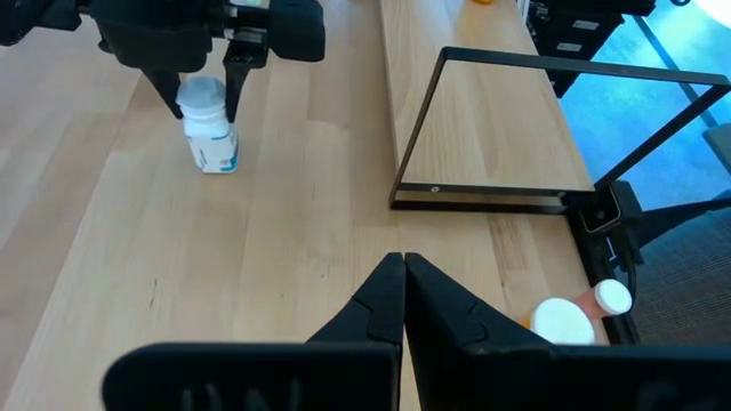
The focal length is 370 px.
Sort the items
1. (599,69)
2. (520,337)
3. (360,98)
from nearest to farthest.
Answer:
1. (520,337)
2. (599,69)
3. (360,98)

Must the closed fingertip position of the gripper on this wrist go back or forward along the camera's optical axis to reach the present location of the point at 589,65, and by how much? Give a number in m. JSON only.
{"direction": "forward", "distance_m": 0.121}

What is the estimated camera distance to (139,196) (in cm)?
33.9

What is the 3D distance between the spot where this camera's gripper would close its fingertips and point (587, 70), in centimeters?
20.5

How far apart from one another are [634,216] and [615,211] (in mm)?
16

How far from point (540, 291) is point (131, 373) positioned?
0.371 m

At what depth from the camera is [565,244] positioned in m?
0.382

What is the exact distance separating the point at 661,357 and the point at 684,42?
333.4 centimetres

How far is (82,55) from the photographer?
0.415 m

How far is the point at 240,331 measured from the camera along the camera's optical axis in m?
0.293

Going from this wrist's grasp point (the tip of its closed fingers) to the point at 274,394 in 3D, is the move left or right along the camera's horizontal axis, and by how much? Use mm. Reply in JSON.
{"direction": "left", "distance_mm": 19}

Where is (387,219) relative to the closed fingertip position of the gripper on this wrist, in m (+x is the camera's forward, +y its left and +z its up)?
(0.256, -0.008, 0.009)

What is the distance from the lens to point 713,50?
94.88 inches

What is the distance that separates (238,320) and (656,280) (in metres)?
0.380

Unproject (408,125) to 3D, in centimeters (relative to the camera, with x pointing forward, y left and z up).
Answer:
(37.0, -3.9, 8.4)

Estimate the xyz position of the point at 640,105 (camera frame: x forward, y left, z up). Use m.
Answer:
(1.944, -1.441, 0.552)

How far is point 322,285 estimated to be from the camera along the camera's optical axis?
0.322 m

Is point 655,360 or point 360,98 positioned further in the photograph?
point 360,98

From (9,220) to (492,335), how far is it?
0.410m

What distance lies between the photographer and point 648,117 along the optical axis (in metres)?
1.900

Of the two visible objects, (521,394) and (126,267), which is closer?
(521,394)

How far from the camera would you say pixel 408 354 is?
0.303 m

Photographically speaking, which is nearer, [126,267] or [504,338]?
[504,338]

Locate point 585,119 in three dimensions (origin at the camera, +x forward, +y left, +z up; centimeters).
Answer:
(181.5, -107.1, 44.6)

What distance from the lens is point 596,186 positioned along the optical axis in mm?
363

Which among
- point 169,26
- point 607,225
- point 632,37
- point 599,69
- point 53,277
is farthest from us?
point 632,37

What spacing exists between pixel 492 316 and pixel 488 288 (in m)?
0.294
